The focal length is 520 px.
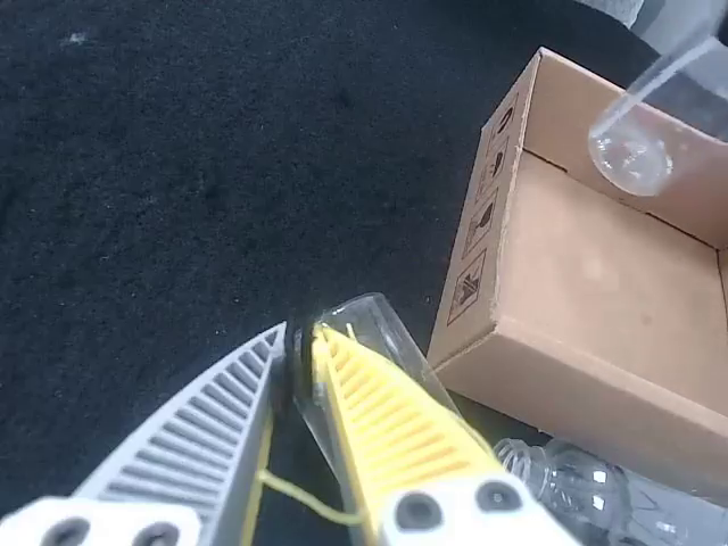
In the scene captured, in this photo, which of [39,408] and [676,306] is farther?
[676,306]

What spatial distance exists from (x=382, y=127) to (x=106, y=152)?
0.133 m

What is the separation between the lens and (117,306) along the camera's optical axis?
180 mm

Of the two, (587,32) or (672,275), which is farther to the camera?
(587,32)

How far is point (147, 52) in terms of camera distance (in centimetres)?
24.8

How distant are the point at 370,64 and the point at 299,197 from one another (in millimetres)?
113

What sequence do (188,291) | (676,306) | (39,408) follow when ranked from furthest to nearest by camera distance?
(676,306) → (188,291) → (39,408)

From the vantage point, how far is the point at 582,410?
172 millimetres

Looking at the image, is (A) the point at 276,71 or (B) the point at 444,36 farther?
(B) the point at 444,36

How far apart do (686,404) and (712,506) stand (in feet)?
0.184

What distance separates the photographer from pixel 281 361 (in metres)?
0.125

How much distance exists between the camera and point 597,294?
0.831ft

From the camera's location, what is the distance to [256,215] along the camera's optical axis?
217 millimetres

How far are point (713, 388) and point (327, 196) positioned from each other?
0.203 metres

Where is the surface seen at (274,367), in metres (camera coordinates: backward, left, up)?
(-0.120, 0.018, -0.023)

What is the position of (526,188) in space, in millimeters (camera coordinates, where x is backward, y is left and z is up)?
(-275, -93, 43)

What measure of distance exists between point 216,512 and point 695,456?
16.5 centimetres

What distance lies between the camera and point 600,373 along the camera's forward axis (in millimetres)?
157

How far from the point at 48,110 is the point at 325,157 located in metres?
0.118

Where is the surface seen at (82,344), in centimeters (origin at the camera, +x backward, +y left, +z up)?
(-17.0, 8.8, -2.5)

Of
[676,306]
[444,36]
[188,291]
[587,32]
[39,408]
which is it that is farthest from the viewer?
[587,32]

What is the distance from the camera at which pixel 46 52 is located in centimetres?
22.9

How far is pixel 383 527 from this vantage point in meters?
0.074
